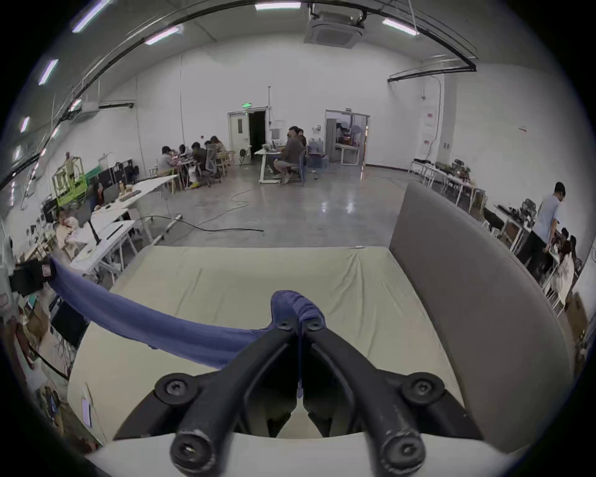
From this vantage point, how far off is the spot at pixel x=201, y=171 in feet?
12.3 ft

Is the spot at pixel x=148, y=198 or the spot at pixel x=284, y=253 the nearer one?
the spot at pixel x=284, y=253

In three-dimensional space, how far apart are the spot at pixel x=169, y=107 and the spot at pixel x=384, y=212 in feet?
27.4 ft

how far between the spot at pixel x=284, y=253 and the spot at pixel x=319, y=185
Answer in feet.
10.7 ft

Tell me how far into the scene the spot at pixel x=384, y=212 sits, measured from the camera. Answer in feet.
9.5 ft

